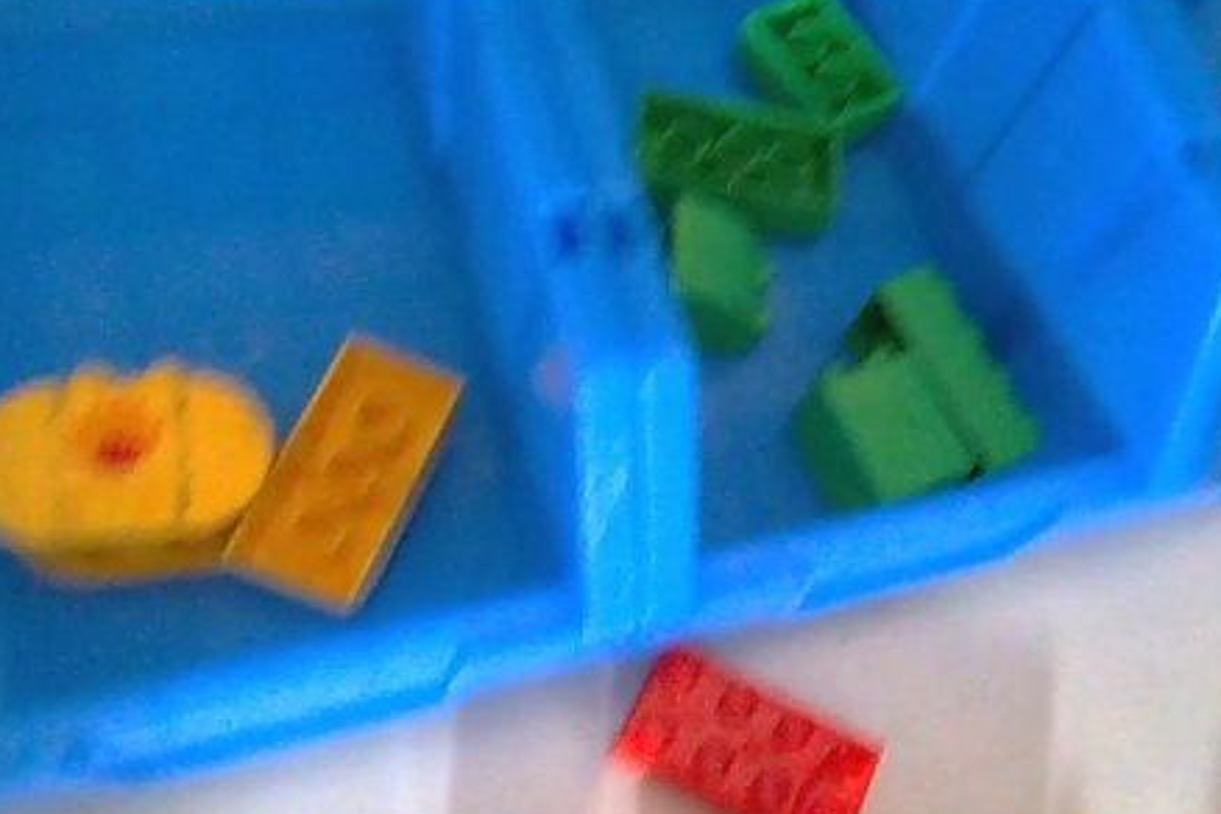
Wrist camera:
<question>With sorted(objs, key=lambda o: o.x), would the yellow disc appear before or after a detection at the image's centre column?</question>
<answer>Before.</answer>
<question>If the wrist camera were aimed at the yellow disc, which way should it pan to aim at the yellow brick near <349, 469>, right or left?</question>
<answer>Right.</answer>
